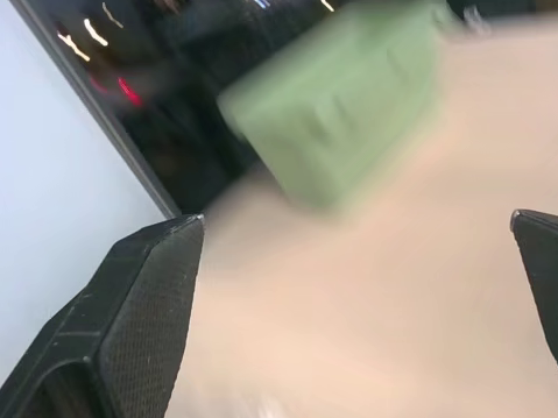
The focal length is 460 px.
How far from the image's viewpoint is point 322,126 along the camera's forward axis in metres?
0.470

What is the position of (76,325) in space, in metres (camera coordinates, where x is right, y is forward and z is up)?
(-0.028, 0.065, -0.016)

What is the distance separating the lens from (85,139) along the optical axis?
677mm

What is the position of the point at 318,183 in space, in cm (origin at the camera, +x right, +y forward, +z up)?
(4.3, 49.4, 2.8)

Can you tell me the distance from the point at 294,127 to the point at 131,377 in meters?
0.427

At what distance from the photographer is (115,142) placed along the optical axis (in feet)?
2.309

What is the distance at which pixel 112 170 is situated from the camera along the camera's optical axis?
0.705m

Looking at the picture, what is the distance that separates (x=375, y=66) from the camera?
1.637 feet

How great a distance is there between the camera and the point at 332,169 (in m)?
0.492

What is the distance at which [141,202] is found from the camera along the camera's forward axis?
2.415ft

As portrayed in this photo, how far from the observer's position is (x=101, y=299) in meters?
0.069

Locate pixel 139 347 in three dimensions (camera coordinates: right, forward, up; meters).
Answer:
(-0.021, 0.071, -0.021)

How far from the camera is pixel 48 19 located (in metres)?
0.641

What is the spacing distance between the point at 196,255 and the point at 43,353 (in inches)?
1.60
